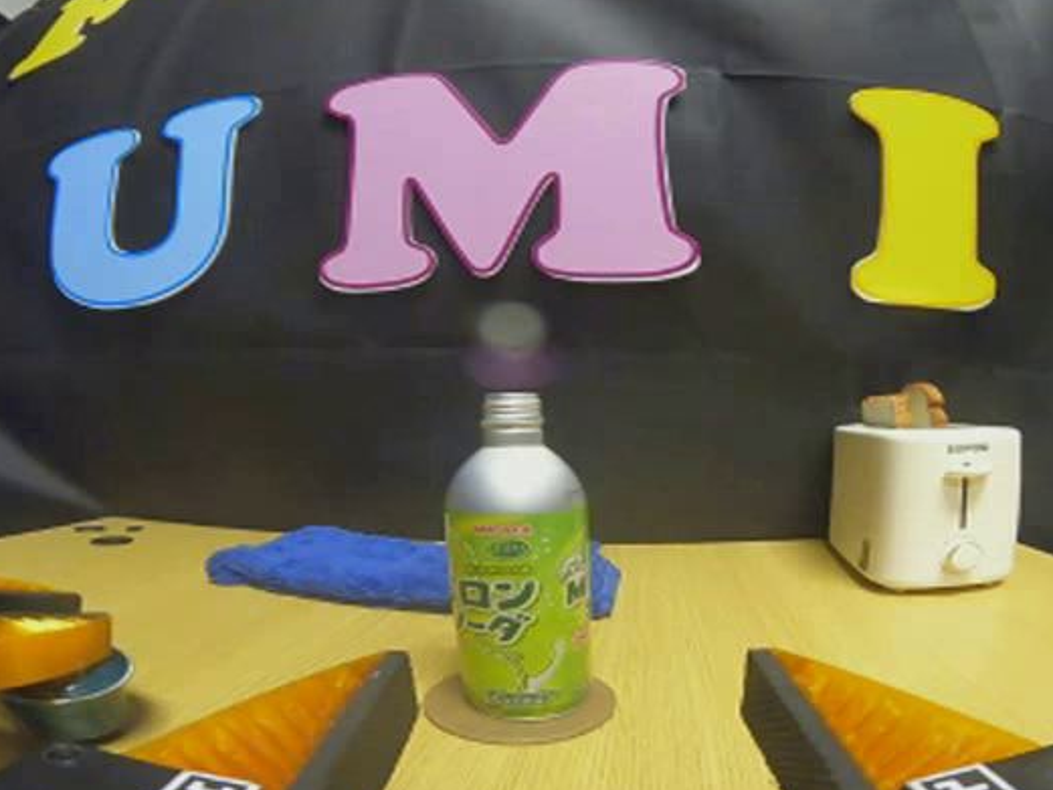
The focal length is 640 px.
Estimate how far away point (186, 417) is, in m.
0.63
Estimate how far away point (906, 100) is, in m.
0.52
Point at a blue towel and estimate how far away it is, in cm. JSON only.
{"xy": [342, 566], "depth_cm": 52.0}
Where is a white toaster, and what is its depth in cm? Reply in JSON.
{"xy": [926, 479], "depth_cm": 41.9}
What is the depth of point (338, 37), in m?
0.54
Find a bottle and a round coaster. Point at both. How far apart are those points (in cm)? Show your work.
Bottle: pixel (514, 496), depth ≈ 27.1 cm
Round coaster: pixel (451, 712), depth ≈ 29.3 cm
Offset in the image plane ≈ 13.6 cm
Depth offset = 29.3 - 27.1 = 2.2 cm
Total distance = sqrt(offset in the image plane^2 + depth offset^2) = sqrt(13.6^2 + 2.2^2) = 13.8 cm
